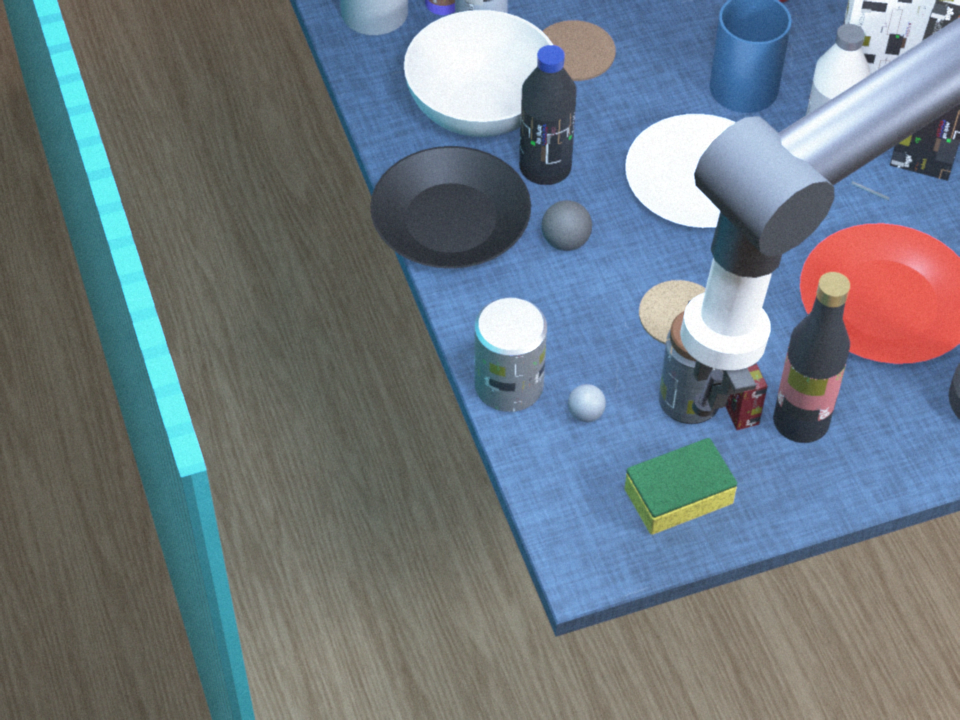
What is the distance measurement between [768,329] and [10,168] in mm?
1996

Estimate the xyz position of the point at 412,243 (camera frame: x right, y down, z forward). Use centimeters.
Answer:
(-7.6, -13.1, 221.0)

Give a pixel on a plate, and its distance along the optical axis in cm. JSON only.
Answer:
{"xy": [450, 207], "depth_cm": 224.7}

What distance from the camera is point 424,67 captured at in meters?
2.34

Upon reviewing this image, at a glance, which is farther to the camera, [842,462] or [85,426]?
[85,426]

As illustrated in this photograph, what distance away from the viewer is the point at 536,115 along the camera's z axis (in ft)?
7.16

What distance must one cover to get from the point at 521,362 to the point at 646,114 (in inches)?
18.41

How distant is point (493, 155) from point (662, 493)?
497mm

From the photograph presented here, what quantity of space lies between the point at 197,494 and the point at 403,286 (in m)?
1.63

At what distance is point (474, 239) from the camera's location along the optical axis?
7.280ft

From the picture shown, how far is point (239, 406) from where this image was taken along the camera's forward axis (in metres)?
3.00

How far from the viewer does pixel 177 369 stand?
3042 millimetres

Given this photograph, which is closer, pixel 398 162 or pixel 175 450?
pixel 175 450

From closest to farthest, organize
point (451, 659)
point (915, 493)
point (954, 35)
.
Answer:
point (954, 35)
point (915, 493)
point (451, 659)

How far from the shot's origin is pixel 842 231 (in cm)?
221.2

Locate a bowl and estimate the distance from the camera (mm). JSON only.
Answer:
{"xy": [473, 70], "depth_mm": 2369}

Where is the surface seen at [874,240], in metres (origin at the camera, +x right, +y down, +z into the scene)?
(0.443, -0.134, 2.211)

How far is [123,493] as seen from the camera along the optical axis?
2.91 m

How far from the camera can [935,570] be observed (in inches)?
111.80
